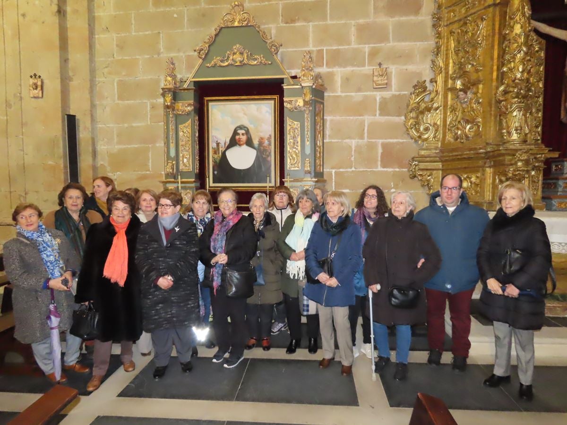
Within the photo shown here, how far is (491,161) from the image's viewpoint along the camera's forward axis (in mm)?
5121

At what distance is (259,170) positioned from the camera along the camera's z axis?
6238 millimetres

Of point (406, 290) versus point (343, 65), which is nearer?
point (406, 290)

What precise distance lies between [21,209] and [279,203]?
2192 mm

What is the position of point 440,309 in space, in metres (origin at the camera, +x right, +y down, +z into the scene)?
(1.34, 0.83, 3.21)

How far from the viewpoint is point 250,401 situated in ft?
9.02

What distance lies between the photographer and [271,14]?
6367 millimetres

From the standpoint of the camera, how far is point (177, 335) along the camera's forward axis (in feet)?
10.4

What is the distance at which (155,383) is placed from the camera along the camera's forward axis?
3.00 meters

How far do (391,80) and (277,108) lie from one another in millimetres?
1925

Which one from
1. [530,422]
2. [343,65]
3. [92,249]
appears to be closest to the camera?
[530,422]

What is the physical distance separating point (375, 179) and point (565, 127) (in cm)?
280

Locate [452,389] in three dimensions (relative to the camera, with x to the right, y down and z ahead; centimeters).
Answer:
(130, 136, 289)

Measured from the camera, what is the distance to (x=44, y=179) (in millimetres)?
6625

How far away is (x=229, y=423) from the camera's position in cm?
250

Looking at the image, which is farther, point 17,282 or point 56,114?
point 56,114

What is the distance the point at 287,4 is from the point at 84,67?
376cm

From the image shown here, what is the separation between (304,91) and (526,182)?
3300 millimetres

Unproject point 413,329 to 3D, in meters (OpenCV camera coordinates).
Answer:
(1.38, 1.25, 4.00)

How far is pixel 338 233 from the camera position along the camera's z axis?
312cm

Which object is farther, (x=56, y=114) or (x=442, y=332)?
(x=56, y=114)

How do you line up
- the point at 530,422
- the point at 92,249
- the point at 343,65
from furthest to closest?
the point at 343,65 → the point at 92,249 → the point at 530,422

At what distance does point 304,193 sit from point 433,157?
10.6 feet
